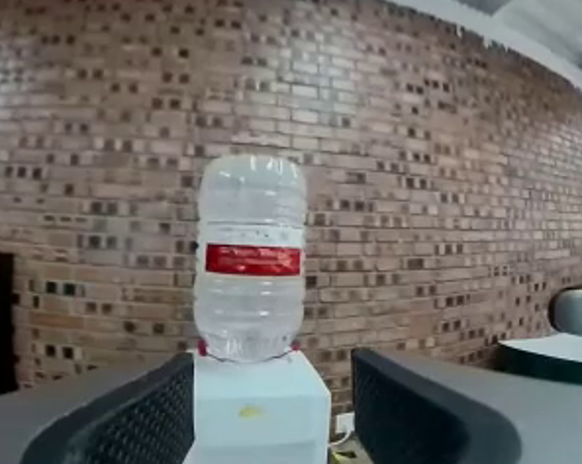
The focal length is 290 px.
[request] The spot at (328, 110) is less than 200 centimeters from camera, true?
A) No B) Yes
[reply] B
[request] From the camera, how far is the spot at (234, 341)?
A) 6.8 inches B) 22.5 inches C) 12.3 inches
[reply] B
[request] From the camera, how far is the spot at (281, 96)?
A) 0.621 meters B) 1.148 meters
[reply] B
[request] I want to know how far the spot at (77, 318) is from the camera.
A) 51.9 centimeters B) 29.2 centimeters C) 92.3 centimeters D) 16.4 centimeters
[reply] C
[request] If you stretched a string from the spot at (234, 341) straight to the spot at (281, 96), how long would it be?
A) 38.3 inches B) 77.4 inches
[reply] A
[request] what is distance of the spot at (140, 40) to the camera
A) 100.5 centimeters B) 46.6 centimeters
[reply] A
